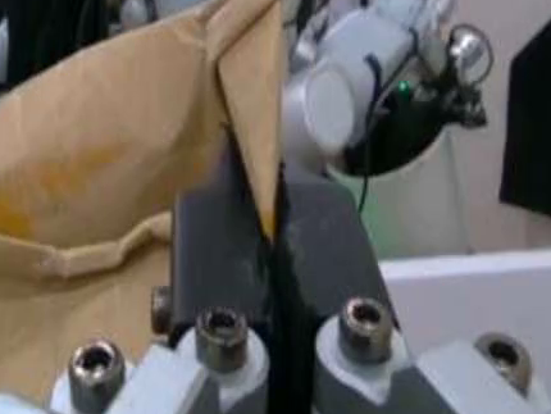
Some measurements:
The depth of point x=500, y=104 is 1.52 meters.
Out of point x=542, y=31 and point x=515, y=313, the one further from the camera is point x=542, y=31.
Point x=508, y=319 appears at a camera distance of 0.56 meters.
